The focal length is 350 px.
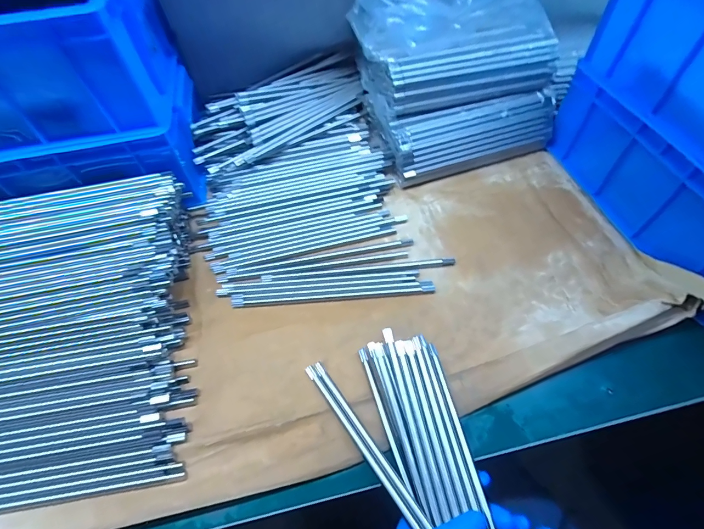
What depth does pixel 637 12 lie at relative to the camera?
375 millimetres

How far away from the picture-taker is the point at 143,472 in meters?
0.32

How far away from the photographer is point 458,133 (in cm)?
49.4

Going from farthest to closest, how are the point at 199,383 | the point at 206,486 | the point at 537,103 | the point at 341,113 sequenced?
the point at 341,113
the point at 537,103
the point at 199,383
the point at 206,486

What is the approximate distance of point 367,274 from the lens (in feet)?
1.41

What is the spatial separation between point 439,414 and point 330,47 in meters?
0.60

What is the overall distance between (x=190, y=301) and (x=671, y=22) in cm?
58.7

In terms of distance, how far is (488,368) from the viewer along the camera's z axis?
13.64 inches

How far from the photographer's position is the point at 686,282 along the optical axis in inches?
13.89

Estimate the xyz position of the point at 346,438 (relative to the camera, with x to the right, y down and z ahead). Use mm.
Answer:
(-5, 161, 326)

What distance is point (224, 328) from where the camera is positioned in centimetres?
40.2

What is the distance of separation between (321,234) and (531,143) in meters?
0.35

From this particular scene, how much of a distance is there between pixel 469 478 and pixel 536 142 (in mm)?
469

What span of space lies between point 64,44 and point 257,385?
36.8cm

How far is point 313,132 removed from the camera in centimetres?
56.0

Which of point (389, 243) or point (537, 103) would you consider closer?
point (389, 243)

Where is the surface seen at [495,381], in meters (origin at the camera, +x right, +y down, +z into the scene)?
(0.138, 0.113, 0.336)

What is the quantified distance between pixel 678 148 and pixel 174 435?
56.7cm

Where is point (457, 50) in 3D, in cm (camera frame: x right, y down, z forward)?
(13.7, -27.7, 45.9)

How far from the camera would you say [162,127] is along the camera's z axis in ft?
1.36

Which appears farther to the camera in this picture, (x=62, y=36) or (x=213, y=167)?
(x=213, y=167)

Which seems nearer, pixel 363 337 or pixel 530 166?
pixel 363 337

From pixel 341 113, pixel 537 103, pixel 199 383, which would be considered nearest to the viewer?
pixel 199 383
